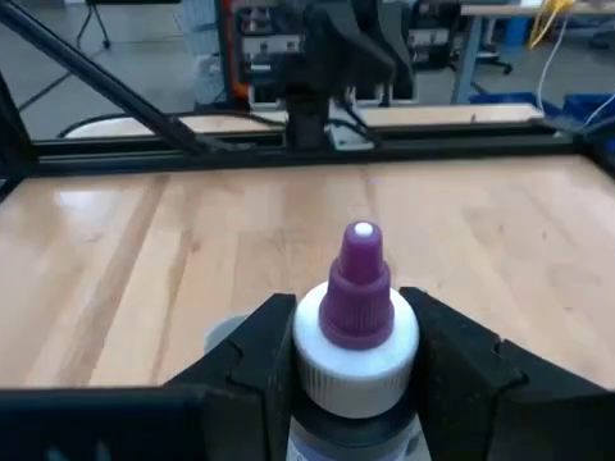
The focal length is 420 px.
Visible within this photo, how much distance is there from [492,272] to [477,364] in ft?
1.087

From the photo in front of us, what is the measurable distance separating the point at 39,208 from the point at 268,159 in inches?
10.46

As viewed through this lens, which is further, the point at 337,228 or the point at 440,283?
the point at 337,228

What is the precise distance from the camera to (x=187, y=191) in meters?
0.482

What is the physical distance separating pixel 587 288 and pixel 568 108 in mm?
2533

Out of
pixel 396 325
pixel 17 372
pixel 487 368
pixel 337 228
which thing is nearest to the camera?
pixel 487 368

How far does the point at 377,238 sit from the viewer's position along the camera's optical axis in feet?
0.253

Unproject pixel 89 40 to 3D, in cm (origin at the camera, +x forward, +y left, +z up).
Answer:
(397.6, 210.9, 183.5)

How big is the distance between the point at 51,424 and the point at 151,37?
472.2cm

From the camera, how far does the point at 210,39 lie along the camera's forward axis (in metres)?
2.281

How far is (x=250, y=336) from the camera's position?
0.076m

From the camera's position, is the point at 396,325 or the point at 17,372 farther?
the point at 17,372

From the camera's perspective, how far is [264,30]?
0.302 meters

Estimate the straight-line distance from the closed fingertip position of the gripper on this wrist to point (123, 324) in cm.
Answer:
27.3

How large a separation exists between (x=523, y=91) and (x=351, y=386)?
3.146 metres

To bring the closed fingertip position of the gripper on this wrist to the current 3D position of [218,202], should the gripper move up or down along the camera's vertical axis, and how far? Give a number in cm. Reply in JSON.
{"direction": "up", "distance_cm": 5.0}

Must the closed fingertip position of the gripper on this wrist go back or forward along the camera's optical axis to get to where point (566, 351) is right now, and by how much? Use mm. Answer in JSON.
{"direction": "forward", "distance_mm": 190}

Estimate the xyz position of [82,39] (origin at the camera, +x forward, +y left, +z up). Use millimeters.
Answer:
(3972, 2169, 1846)

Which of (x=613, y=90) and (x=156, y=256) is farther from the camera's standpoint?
(x=613, y=90)

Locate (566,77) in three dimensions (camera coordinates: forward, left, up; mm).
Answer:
(2951, -1864, 1100)

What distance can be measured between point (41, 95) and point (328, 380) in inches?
142.08

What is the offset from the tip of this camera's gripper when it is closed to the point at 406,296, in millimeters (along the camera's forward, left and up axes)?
(-10, -13, 3)

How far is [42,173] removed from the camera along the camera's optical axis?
0.509 metres

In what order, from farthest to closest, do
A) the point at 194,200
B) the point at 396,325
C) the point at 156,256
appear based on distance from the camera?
the point at 194,200
the point at 156,256
the point at 396,325

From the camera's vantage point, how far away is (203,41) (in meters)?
2.309

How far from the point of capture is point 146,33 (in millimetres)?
4063

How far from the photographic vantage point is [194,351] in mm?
305
